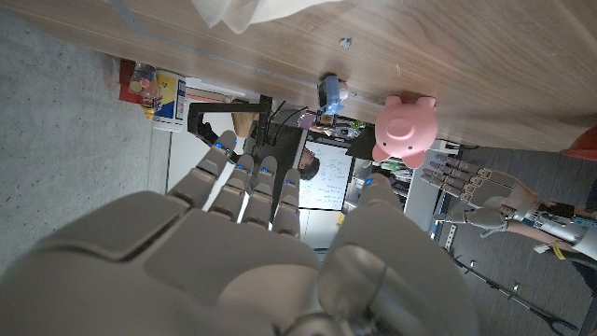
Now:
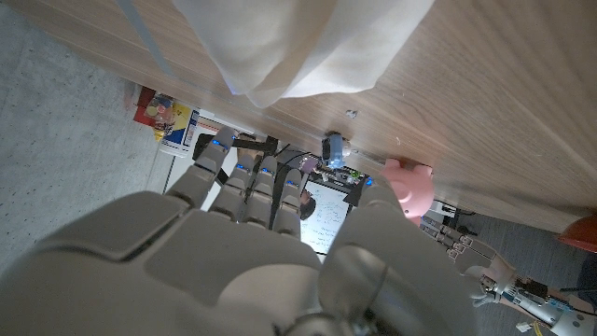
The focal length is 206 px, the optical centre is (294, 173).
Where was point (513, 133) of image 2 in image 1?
[527, 28]
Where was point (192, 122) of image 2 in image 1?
[180, 93]
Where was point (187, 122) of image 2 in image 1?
[175, 94]
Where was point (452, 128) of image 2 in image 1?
[458, 38]
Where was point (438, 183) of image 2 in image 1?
[442, 116]
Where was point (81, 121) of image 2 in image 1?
[65, 106]
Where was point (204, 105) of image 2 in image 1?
[189, 69]
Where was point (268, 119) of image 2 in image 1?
[258, 73]
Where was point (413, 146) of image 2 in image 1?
[415, 73]
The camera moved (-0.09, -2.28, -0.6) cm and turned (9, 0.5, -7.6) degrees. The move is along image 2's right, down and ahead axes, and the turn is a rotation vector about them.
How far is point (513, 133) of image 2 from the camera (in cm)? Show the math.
Same point in image 1: (527, 28)
Lens distortion: small, but non-square pixels can throw off triangulation
Estimated depth ≈ 19.9 cm
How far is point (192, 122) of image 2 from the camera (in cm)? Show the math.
Same point in image 1: (180, 93)
Lens distortion: small, but non-square pixels can throw off triangulation
Estimated depth ≈ 88.6 cm
